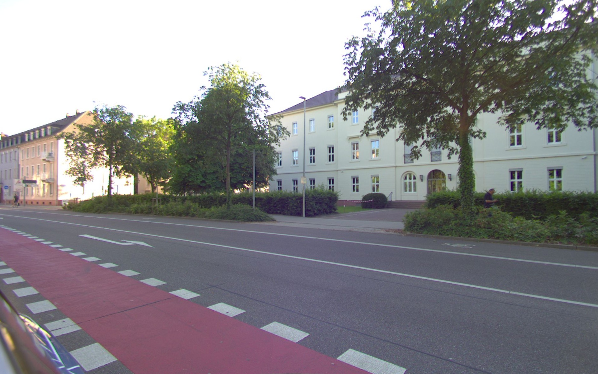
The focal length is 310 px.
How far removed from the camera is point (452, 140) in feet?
47.5

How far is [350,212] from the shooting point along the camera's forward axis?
2714 centimetres

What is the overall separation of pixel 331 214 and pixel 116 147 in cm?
2072

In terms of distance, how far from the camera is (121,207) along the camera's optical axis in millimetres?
29311

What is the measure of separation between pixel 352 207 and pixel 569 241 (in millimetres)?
25236

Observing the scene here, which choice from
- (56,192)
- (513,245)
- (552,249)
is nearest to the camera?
(552,249)

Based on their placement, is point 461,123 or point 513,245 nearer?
point 513,245

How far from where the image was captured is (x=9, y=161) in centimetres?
6428

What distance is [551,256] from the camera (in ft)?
25.1

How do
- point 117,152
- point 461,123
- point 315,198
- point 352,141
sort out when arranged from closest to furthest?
1. point 461,123
2. point 315,198
3. point 117,152
4. point 352,141

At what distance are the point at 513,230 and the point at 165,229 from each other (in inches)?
539

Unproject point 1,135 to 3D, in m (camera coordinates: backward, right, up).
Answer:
(-79.40, -74.89, 12.50)

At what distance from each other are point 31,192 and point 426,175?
220 feet

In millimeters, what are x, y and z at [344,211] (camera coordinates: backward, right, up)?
(-28385, 4583, -2289)

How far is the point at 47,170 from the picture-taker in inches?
2092

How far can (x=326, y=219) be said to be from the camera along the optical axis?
21813 millimetres

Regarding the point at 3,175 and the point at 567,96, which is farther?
the point at 3,175

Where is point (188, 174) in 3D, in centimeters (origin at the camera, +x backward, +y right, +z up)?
(-3266, -1109, 122)

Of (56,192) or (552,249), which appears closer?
(552,249)

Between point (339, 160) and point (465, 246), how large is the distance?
2996 centimetres

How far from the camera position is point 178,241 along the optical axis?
32.8 feet

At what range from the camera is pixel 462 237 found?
1108 cm

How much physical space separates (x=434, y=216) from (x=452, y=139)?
443 centimetres
